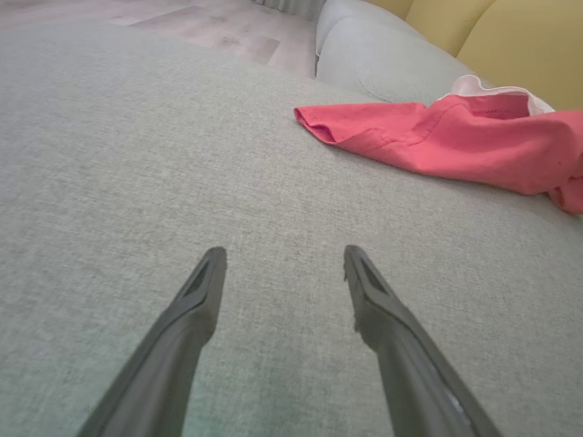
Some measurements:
**Question:** Are the camera and the surface at (376, 77) separated by more than 30 inches?
**Answer:** no

**Question:** what is distance of the surface at (375, 73) to the camera
Use inches.
**Answer:** About 26.1 inches from the camera.

**Question:** Which is the more distant of the surface at (150, 174) and the surface at (40, 246)?
**Answer:** The surface at (150, 174) sits farther back.

**Question:** Tell me how far it is between the surface at (393, 311) and the surface at (40, 246). Use inches.
**Answer:** About 5.7 inches apart.

